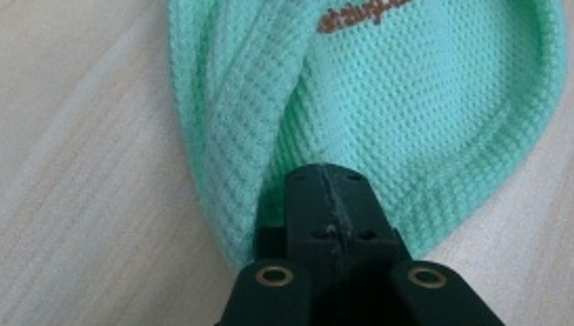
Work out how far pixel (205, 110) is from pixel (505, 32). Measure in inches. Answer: 3.5 inches
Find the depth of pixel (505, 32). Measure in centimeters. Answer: Pixel (505, 32) sits about 13.2 centimeters away.
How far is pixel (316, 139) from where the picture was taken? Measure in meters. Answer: About 0.098 meters.
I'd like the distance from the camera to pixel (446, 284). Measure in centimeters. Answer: 6.8 centimeters.
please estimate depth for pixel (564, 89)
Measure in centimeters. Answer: The depth is 14.2 centimeters.
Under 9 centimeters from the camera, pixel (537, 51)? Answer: no
